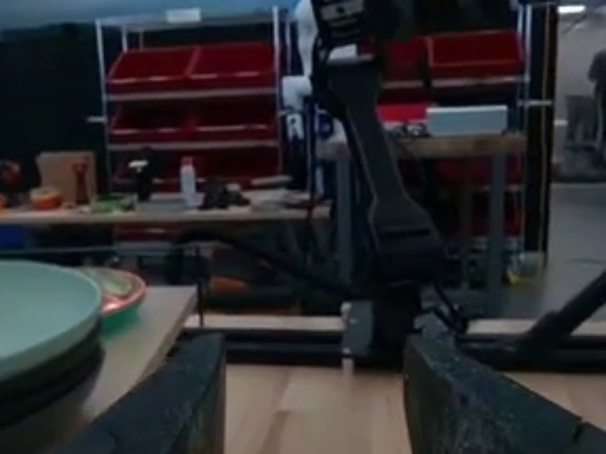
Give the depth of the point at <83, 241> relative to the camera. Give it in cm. I'd estimate 328.0 cm.
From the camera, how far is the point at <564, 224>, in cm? I'd say 453.6 cm.
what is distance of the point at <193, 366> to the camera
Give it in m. That's 0.091 m.
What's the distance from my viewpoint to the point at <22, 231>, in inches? Roughly 128.3 in.
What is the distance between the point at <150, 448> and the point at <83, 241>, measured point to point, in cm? Roughly 338.4 cm.
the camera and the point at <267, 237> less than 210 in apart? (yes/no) yes
